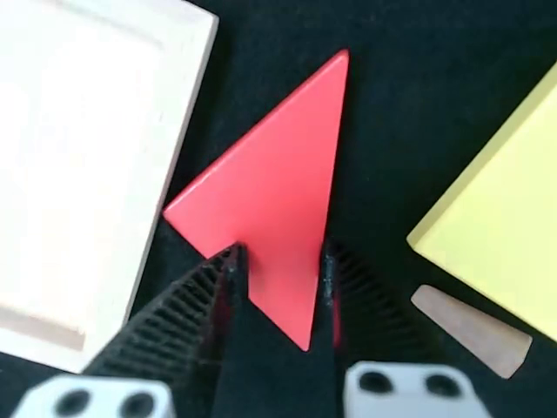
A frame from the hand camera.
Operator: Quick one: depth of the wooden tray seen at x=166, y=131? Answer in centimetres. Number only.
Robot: 11.0
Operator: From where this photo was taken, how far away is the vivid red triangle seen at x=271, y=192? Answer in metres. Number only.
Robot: 0.115
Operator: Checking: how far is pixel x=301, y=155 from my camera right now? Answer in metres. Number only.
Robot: 0.110
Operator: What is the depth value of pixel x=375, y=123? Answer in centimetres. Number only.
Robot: 11.1
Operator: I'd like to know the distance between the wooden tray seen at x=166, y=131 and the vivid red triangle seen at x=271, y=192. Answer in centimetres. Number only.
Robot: 3.4
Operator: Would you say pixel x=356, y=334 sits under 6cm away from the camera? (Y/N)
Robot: N
